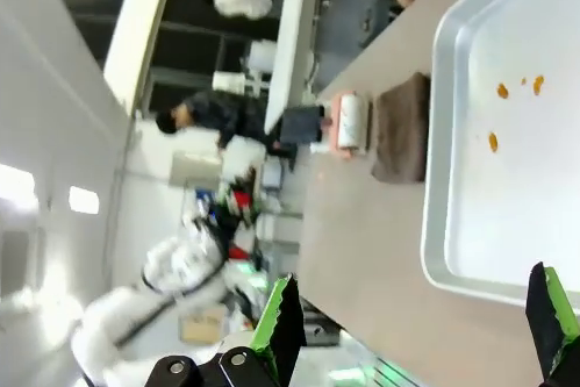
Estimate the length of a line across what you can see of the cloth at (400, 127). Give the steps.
True span ~ 16.0 cm
Opposite edges: (398, 183), (403, 82)
Apparent span = sqrt((403 - 398)**2 + (183 - 82)**2) = 101 px
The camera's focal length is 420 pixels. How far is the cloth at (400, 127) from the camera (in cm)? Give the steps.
Depth = focal length * true span / apparent span = 420 * 16.0 / 101 = 66.5 cm
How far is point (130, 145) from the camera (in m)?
5.95
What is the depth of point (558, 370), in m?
0.07
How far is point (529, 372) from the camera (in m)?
0.32
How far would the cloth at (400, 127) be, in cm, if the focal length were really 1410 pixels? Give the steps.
Depth = focal length * true span / apparent span = 1410 * 16.0 / 101 = 223.4 cm
